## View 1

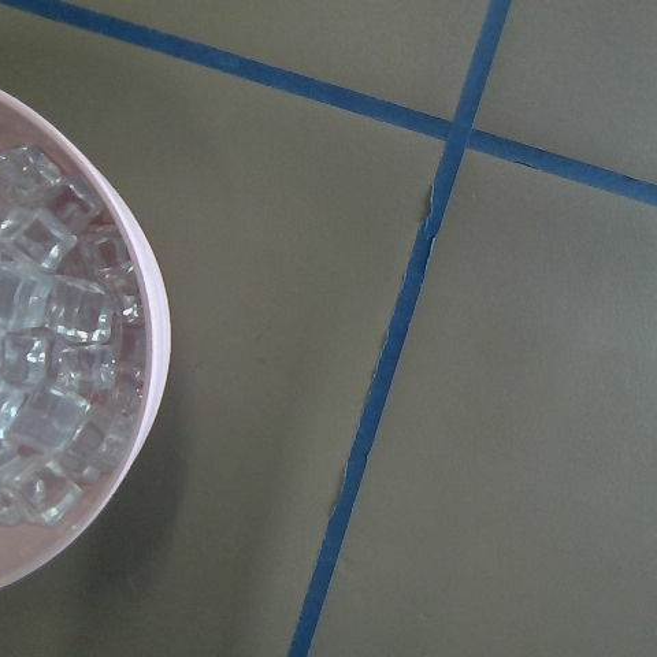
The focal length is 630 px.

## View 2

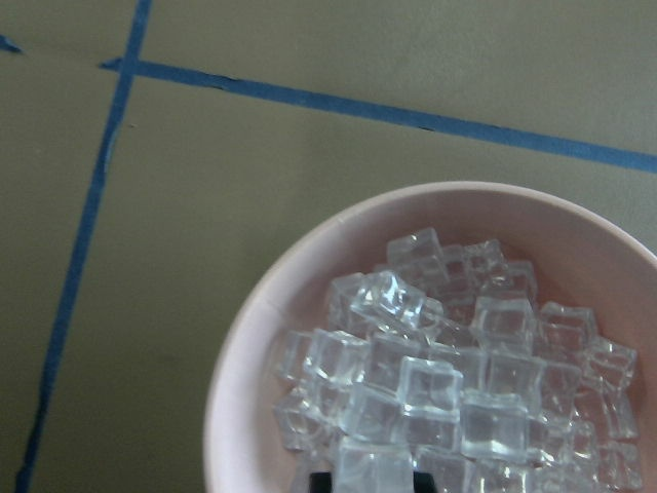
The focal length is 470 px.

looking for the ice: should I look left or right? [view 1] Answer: Left
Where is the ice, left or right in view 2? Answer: Right
